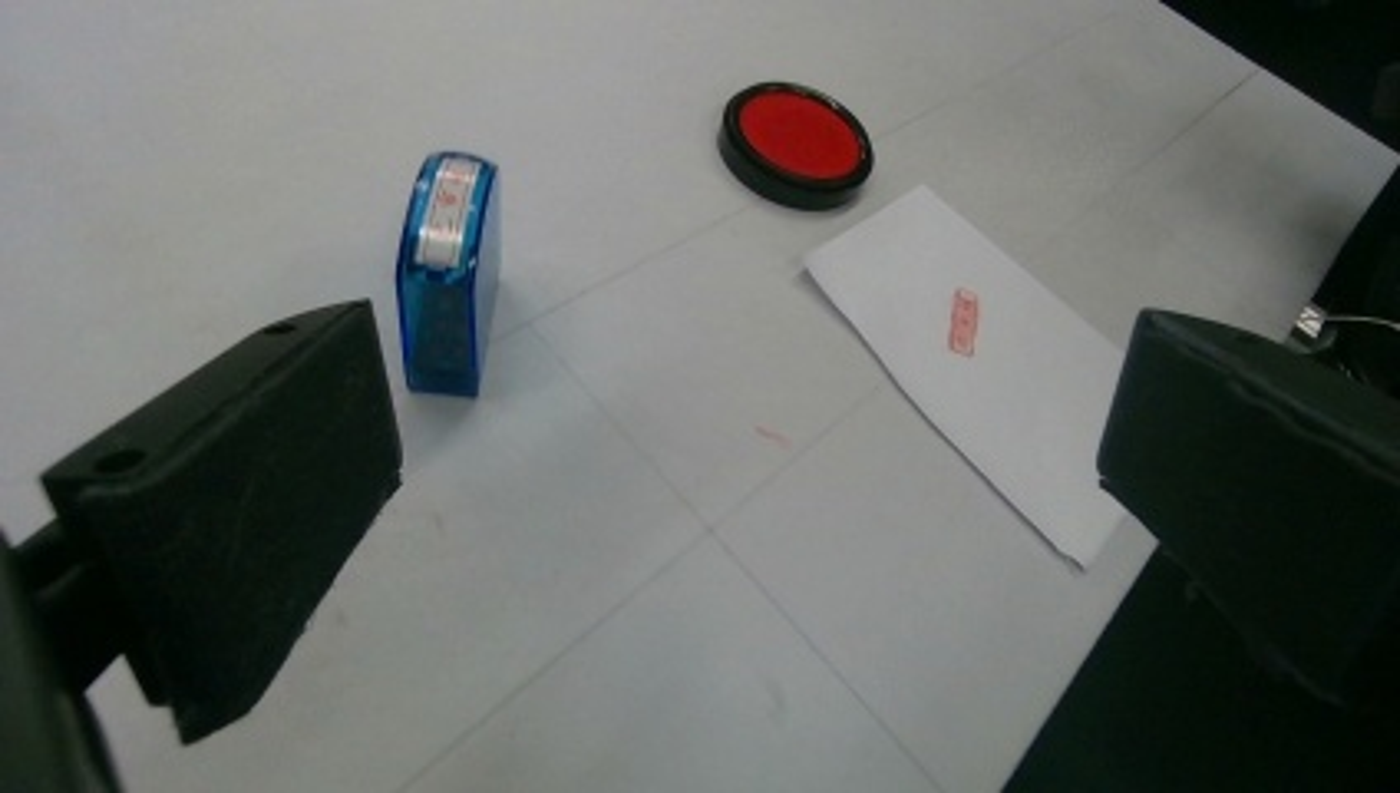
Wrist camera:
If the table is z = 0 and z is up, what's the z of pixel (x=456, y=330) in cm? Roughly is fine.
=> Approx. 3 cm
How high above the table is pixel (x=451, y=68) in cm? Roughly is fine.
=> Approx. 0 cm
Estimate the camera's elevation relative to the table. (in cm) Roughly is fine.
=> Approx. 20 cm
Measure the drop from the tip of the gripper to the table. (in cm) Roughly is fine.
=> Approx. 11 cm
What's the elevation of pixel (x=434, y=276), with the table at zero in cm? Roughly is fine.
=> Approx. 5 cm
